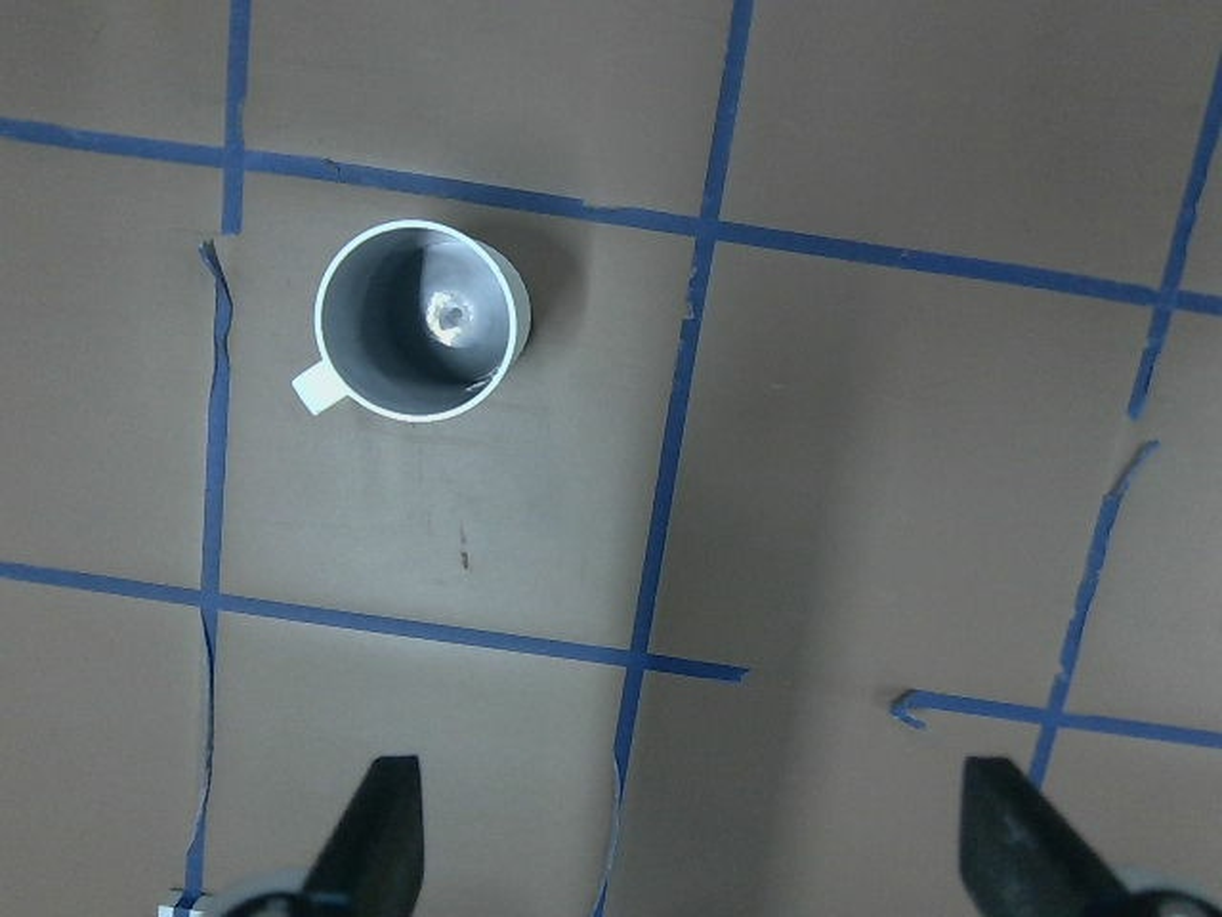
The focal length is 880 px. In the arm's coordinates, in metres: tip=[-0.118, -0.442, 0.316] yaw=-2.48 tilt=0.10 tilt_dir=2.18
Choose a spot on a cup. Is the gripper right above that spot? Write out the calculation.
Cup: pixel (422, 310)
Where the gripper would land: (642, 446)
Gap right in the image: about -0.114 m
Gap up in the image: about 0.073 m
Image right, in the arm's axes = (cos(yaw), sin(yaw)) = (cos(-2.48), sin(-2.48)) = (-0.789, -0.614)
Image up, in the arm's axes = (-sin(yaw), cos(yaw)) = (0.614, -0.789)
Move = gap right * image right + gap up * image up = -0.114 * (-0.789, -0.614) + 0.073 * (0.614, -0.789) = (0.135, 0.012) m
Goal = tip + move = (-0.118, -0.442) + (0.135, 0.012) = (0.017, -0.430) m
Distance to move = sqrt(0.135^2 + 0.012^2) = 0.136 m
Lined up (within 0.02 m)? 0.136 >= 0.02, so no
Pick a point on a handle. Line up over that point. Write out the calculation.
Handle: pixel (319, 386)
Where the gripper would land: (642, 446)
Gap right in the image: about -0.170 m
Gap up in the image: about 0.034 m
Image right, in the arm's axes = (cos(yaw), sin(yaw)) = (cos(-2.48), sin(-2.48)) = (-0.789, -0.614)
Image up, in the arm's axes = (-sin(yaw), cos(yaw)) = (0.614, -0.789)
Move = gap right * image right + gap up * image up = -0.170 * (-0.789, -0.614) + 0.034 * (0.614, -0.789) = (0.155, 0.078) m
Goal = tip + move = (-0.118, -0.442) + (0.155, 0.078) = (0.037, -0.364) m
Distance to move = sqrt(0.155^2 + 0.078^2) = 0.174 m
Lined up before the move (within 0.02 m)? 0.174 >= 0.02, so no
